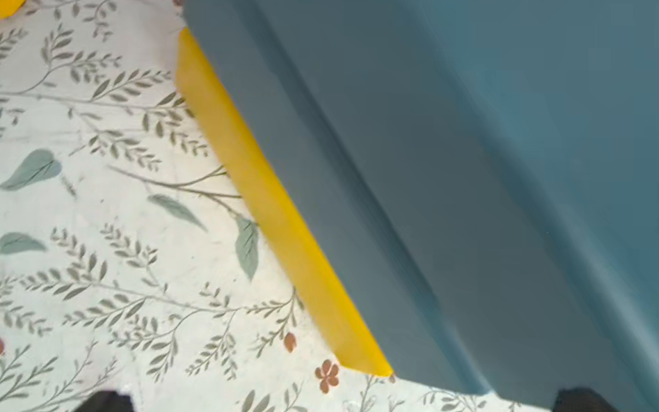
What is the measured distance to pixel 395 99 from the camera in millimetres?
133

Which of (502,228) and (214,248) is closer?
(502,228)

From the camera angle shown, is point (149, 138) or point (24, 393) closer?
point (24, 393)

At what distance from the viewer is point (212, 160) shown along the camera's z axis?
1.011ft

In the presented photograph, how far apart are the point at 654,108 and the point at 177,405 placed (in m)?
0.262

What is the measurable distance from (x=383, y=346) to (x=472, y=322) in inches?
3.29

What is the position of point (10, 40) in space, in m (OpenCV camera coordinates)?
(-0.190, -0.094, 0.283)

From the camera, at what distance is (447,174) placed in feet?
0.427

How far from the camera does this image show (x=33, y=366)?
258mm

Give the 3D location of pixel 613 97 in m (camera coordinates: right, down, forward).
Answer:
(0.081, -0.029, 0.126)

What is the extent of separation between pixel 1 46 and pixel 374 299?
10.17 inches

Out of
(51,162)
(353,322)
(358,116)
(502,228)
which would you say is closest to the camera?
(502,228)

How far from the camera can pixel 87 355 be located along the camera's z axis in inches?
10.45

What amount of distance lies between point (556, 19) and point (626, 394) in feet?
0.305

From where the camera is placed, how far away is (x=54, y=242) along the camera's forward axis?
0.271m

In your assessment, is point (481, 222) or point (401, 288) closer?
point (481, 222)

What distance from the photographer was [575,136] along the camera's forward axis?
11.8cm

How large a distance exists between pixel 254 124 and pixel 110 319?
132 millimetres

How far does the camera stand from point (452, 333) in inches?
7.03

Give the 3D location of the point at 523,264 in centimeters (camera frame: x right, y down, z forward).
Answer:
(5.1, 1.4, 12.3)

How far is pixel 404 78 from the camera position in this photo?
0.125m

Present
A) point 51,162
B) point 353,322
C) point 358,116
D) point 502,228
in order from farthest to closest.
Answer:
point 51,162 > point 353,322 > point 358,116 > point 502,228

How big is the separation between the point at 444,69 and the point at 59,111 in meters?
0.256
